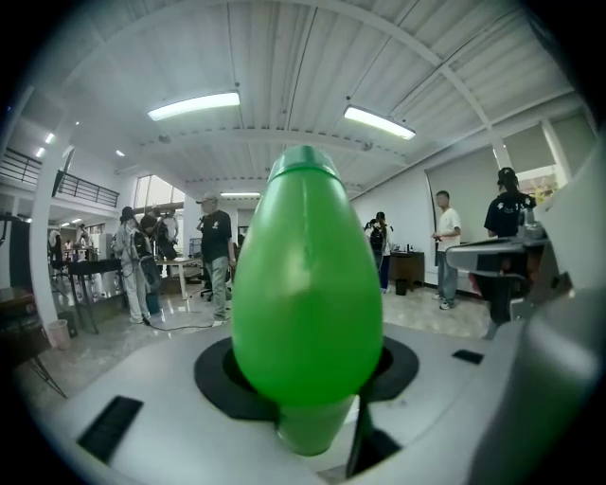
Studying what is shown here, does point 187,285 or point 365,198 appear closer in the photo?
point 187,285

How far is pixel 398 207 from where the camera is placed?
11.369 feet

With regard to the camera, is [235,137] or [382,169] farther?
[382,169]

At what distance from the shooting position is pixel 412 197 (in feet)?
9.967

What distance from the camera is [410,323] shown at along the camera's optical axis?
1548 millimetres

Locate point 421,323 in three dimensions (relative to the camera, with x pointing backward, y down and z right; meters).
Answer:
(-1.483, 1.063, 1.558)

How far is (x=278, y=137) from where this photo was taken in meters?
2.055

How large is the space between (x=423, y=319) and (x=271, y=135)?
3684 millimetres

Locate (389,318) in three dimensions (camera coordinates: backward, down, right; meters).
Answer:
(-1.764, 1.064, 1.196)

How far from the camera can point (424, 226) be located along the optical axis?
2.805 metres

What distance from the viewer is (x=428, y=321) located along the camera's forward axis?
1.481 meters

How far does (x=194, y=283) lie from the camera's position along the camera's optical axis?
10.836ft

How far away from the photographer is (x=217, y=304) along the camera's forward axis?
160.8 centimetres

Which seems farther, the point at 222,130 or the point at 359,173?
the point at 359,173

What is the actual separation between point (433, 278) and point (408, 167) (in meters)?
2.692

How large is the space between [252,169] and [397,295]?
4.430 meters

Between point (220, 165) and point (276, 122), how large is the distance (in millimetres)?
1882
